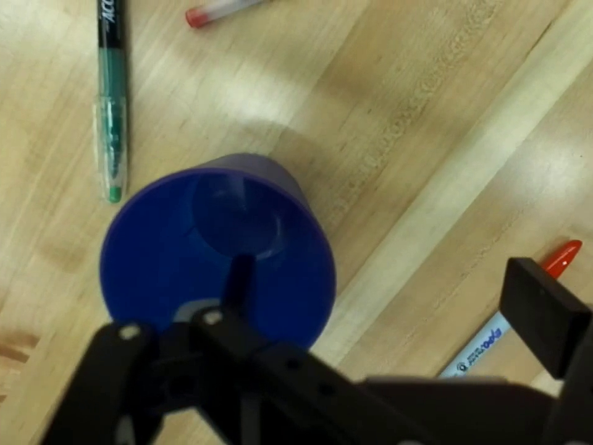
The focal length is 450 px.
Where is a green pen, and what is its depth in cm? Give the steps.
Position in the image: (112, 117)
Edges: (98, 101), (128, 101)
Apparent span = 128 - 98 = 30 px
Real span ≈ 1.4 cm
Distance = focal length × real span / apparent span = 450 × 1.4 / 30 = 21.0 cm
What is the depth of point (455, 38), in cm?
22.4
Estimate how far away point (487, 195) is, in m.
0.247
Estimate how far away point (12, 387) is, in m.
0.291
